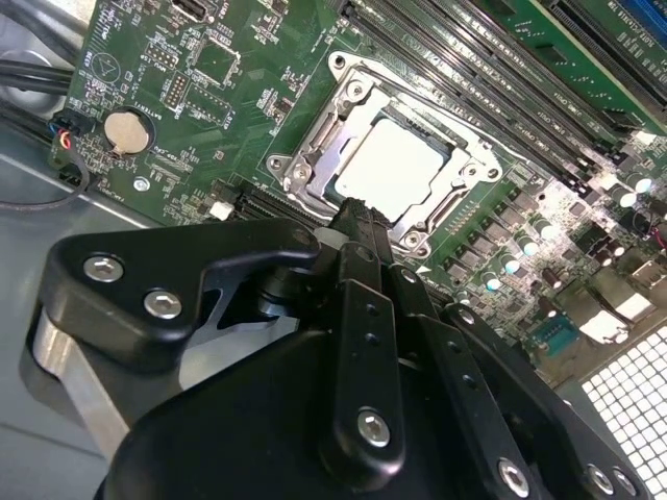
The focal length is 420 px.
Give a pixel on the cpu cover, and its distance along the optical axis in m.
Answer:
(313,156), 0.198 m

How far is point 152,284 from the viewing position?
7.3 cm

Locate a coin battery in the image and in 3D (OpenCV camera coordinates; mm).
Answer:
(128, 130), at (-93, -54, 189)

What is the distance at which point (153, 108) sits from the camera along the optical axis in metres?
0.19

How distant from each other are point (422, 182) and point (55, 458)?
6.97 inches

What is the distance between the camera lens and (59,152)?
0.20 meters

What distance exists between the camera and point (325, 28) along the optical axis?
0.570 feet

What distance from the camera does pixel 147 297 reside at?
0.229 feet

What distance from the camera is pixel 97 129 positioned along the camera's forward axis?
195 millimetres

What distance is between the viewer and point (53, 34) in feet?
0.61

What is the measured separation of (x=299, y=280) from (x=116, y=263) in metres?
0.05

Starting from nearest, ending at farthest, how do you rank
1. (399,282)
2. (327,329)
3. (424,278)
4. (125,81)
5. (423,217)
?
(327,329), (399,282), (125,81), (423,217), (424,278)

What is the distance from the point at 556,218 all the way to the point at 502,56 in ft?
0.31

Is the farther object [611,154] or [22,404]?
[611,154]

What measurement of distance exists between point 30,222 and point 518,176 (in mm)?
229

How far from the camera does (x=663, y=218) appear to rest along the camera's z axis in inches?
8.32

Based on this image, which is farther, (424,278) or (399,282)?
(424,278)

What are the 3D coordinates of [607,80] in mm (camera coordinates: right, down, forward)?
(106, -64, 157)

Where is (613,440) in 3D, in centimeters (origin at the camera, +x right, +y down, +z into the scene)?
(14.5, 9.9, 21.1)
